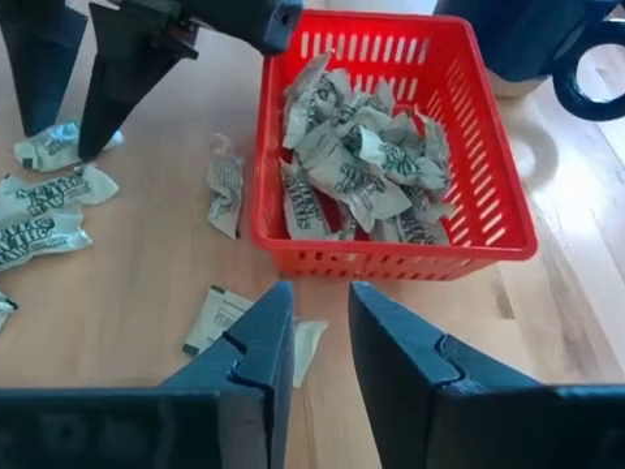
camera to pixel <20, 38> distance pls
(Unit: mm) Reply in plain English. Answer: In this image, the depth of pixel <20, 38> is roughly 187 millimetres.
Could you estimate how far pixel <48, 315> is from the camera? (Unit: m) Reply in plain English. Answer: From the lens, pixel <48, 315> is about 0.17 metres away.
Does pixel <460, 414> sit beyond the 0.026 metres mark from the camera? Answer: Yes
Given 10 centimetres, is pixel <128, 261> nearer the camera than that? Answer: No
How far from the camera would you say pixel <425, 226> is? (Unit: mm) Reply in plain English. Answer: From the lens, pixel <425, 226> is about 227 millimetres away.
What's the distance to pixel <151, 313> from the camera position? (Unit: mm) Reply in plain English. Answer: The camera sees pixel <151, 313> at a depth of 186 millimetres.
